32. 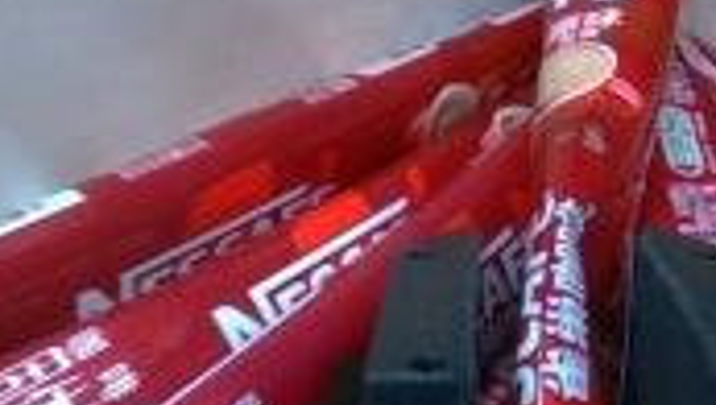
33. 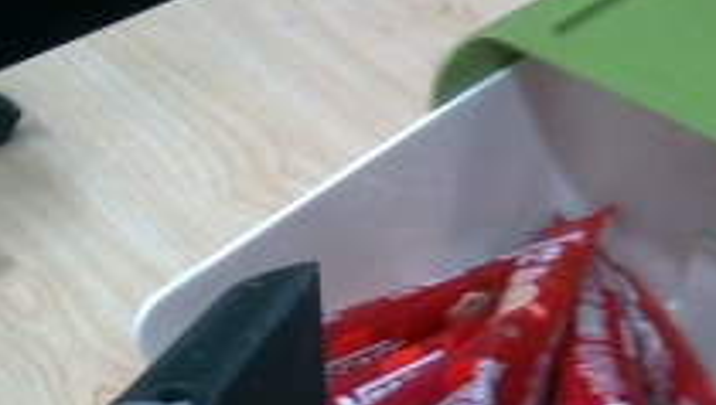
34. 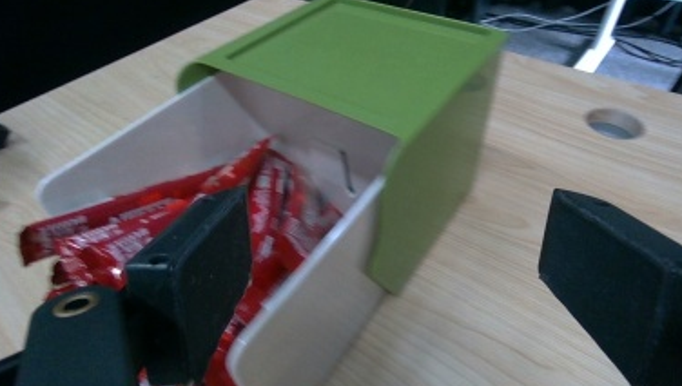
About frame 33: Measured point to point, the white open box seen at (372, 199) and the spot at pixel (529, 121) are 0.053 m apart.
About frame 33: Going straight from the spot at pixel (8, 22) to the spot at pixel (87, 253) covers 0.454 m.
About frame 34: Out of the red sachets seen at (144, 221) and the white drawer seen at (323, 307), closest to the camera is the white drawer.
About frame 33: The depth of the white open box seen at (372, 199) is 0.181 m.
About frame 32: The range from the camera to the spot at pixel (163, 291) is 0.102 m.
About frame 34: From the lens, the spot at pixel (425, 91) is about 0.191 m away.
